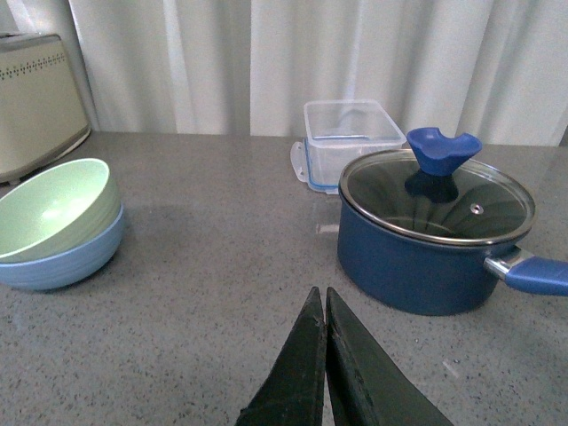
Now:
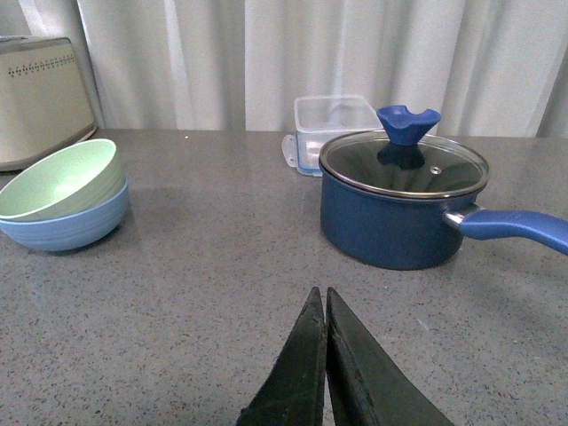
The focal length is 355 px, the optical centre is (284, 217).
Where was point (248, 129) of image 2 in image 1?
[252, 133]
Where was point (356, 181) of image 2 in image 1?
[382, 219]
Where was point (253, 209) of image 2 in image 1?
[262, 234]
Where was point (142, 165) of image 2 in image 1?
[139, 177]
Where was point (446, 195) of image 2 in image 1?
[489, 242]
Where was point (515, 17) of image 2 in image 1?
[547, 16]
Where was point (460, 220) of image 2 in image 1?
[505, 270]
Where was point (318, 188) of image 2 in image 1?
[332, 209]
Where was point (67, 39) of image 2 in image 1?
[57, 36]
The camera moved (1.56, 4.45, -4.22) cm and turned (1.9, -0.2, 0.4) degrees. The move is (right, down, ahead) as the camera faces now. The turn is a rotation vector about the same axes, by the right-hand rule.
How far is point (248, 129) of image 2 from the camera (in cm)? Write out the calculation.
Same point in image 1: (252, 133)
Lens distortion: small
Without the rotation = (252, 133) rotated by (-1.9, 0.2, -0.4) degrees = (253, 146)
Parallax in y = 146 - 129 = 17 px
Pixels from centre = 146 - 217 = -71 px
Depth = (focal length * move down - pixels from centre * move ahead) / parallax = (355 * 4.45 - (-71) * (-4.22)) / 17 = (1579.75 - 299.62) / 17 = 1280.13 / 17 = 75.3 cm
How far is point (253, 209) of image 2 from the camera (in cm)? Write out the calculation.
Same point in image 1: (262, 234)
Lens distortion: small
Without the rotation = (262, 234) rotated by (-1.9, 0.2, -0.4) degrees = (263, 246)
Parallax in y = 246 - 209 = 37 px
Pixels from centre = 246 - 217 = 29 px
Depth = (focal length * move down - pixels from centre * move ahead) / parallax = (355 * 4.45 - 29 * (-4.22)) / 37 = (1579.75 - (-122.38)) / 37 = 1702.13 / 37 = 46.0 cm
